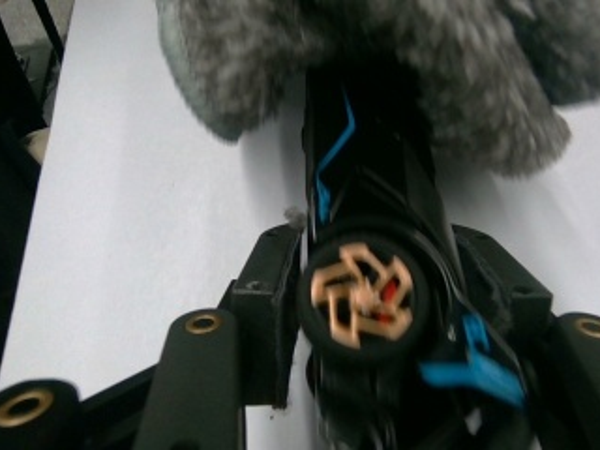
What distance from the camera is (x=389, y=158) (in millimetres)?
75

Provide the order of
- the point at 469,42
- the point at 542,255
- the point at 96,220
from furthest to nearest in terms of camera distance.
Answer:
1. the point at 96,220
2. the point at 542,255
3. the point at 469,42

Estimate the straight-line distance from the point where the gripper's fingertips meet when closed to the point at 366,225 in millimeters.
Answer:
46

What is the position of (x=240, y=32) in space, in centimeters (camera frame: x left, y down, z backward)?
(1.1, -3.8, -8.1)

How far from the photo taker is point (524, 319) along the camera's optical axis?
0.218 feet

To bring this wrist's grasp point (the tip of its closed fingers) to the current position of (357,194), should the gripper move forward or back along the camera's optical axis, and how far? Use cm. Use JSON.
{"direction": "back", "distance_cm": 3.9}

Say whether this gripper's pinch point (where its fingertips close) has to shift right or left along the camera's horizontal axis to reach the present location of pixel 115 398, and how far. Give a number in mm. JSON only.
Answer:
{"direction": "left", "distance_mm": 45}

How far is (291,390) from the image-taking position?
0.116 m

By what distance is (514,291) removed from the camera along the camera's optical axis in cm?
6.8

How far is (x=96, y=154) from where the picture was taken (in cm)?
17.4

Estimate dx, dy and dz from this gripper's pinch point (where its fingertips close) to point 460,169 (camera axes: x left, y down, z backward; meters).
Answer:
(-0.046, -0.028, -0.046)

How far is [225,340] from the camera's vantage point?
0.064 m

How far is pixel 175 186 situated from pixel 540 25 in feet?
0.428

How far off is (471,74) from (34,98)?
496 mm

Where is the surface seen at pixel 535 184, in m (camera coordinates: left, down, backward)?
(-0.091, -0.016, -0.151)

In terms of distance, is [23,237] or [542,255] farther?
[23,237]

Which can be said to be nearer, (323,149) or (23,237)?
(323,149)

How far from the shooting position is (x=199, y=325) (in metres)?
0.069

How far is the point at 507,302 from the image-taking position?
0.067m

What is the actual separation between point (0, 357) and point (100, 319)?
0.100 metres

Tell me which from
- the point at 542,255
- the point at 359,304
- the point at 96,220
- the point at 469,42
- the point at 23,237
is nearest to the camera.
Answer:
the point at 359,304

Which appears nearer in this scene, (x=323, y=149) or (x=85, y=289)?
(x=323, y=149)

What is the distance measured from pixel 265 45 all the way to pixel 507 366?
2.87 inches

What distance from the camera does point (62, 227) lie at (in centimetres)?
15.7

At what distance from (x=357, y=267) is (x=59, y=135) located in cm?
17.0

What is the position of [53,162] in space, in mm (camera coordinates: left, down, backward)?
(100, -26, -174)

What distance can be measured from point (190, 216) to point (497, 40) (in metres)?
0.115
